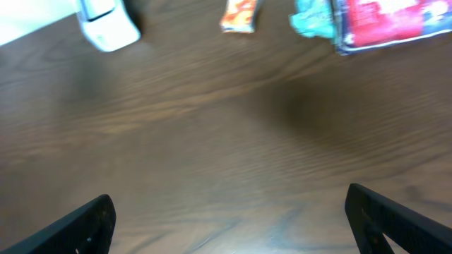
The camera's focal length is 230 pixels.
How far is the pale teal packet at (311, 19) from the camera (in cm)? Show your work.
Physical span ≈ 6.0 cm
Endpoints: (289, 19), (332, 19)
Span in the image = 332 − 289 = 43 px
Distance from the camera = focal length × physical span / span in the image = 230 × 6.0 / 43 = 32.1 cm
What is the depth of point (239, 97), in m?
0.37
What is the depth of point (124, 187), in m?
0.38
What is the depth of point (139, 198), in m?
0.36
